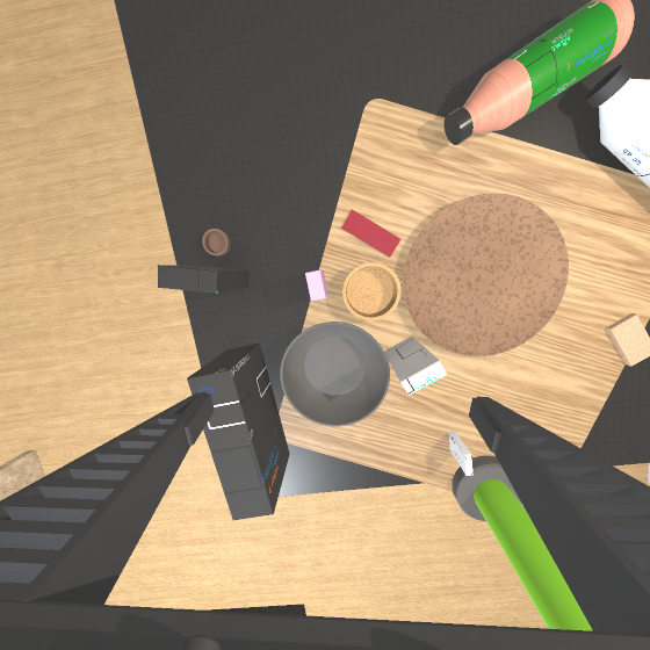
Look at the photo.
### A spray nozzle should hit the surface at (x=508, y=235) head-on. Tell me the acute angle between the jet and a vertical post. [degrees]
0°

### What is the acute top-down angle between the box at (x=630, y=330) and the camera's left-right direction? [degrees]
55°

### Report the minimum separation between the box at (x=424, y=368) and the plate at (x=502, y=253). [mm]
11 millimeters

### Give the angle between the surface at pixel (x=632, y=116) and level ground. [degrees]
55°

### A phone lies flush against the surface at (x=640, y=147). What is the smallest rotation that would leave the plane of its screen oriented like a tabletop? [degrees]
69°

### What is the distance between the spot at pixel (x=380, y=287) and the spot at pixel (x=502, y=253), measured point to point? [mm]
149 millimeters

